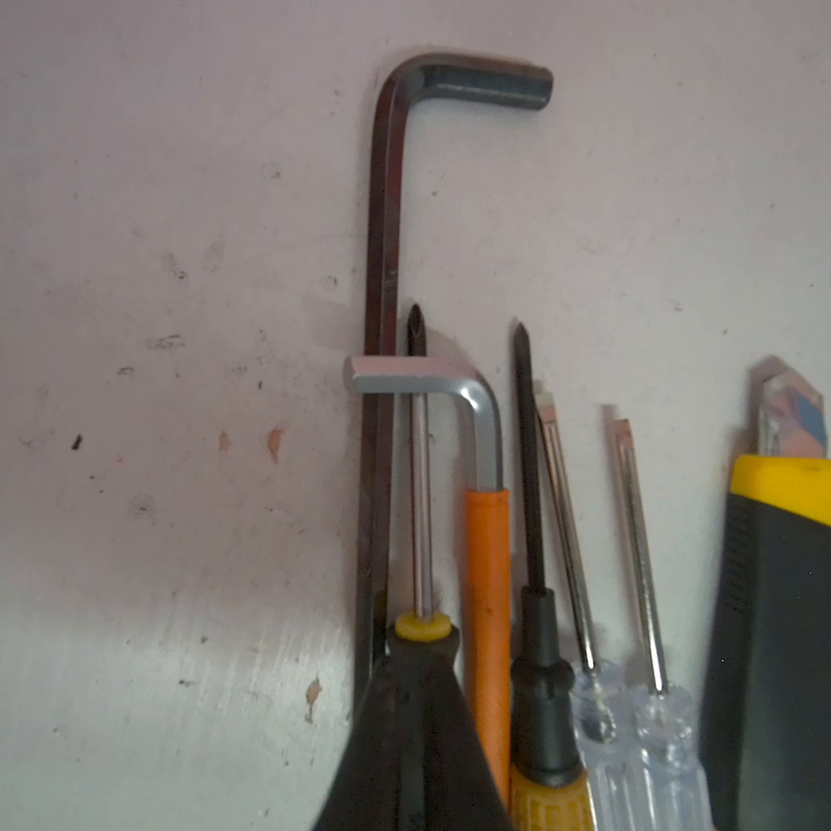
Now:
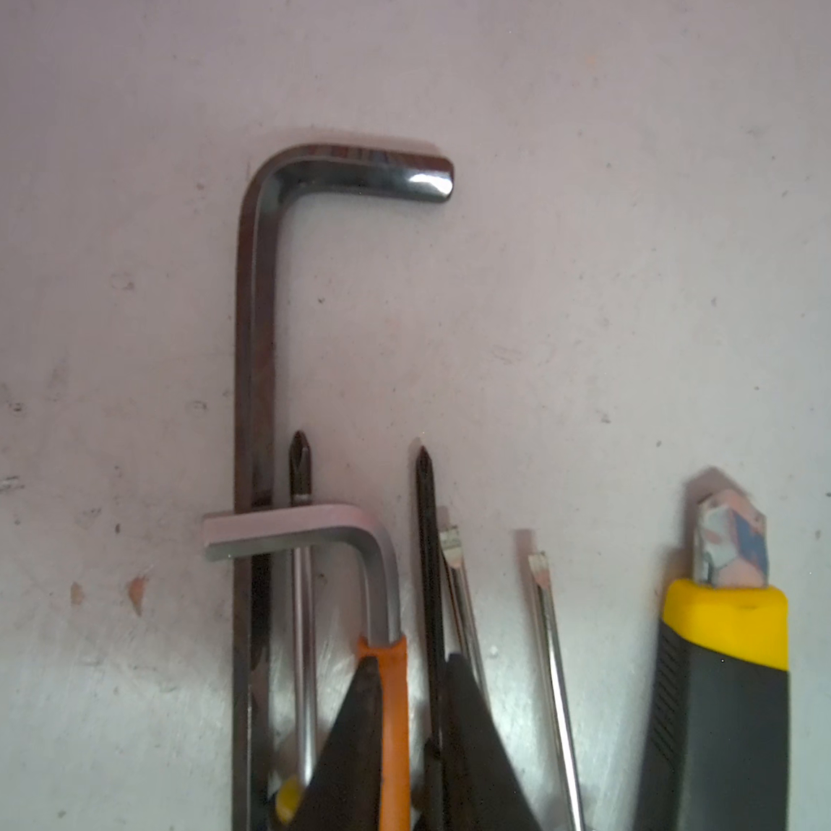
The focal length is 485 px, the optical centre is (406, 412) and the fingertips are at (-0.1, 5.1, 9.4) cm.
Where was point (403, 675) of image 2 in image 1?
[505, 522]
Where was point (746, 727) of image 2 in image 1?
[811, 580]
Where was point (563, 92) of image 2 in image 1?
[640, 20]
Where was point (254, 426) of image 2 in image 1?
[383, 295]
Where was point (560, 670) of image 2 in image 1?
[642, 524]
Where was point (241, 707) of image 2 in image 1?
[366, 542]
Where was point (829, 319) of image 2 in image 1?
out of view
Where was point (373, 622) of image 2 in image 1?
[479, 469]
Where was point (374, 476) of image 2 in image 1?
[478, 349]
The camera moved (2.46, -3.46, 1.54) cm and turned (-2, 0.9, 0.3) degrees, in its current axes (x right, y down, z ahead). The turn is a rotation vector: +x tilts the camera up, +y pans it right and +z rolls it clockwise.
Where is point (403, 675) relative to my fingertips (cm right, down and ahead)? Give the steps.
In image 1: (505, 522)
Lens distortion: small
Without the rotation = (505, 522) rotated by (2, -0.9, -0.3) degrees = (497, 504)
Disparity in y = 504 - 675 = -171 px
Pixels from centre = 504 - 412 = 92 px
Depth = (focal length · move down - pixels from centre · move ahead) / disparity = (485 · (-3.46) - 92 · 1.54) / (-171) = (-1678.1 - 141.68) / (-171) = -1819.78 / (-171) = 10.6 cm
Right of the camera ≈ -0.1 cm
Down from the camera ≈ 5.4 cm
Offset = (right, down, depth) - fingertips = (-0.1, 5.4, 10.6) - (-0.1, 5.1, 9.4) = (0.0, 0.3, 1.2) cm
Is that point where the fingertips would close? maybe
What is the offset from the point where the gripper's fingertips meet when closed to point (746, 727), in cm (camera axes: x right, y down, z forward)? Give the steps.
In image 1: (811, 580)
Lens distortion: small
Without the rotation = (811, 580) rotated by (2, -0.9, -0.3) degrees = (795, 557)
Disparity in y = 557 - 727 = -170 px
Pixels from centre = 557 - 412 = 145 px
Depth = (focal length · move down - pixels from centre · move ahead) / disparity = (485 · (-3.46) - 145 · 1.54) / (-170) = (-1678.1 - 223.3) / (-170) = -1901.4 / (-170) = 11.2 cm
Right of the camera ≈ 7.9 cm
Down from the camera ≈ 6.8 cm
Offset = (right, down, depth) - fingertips = (7.9, 6.8, 11.2) - (-0.1, 5.1, 9.4) = (8.0, 1.7, 1.8) cm
Is that point where the fingertips would close? no
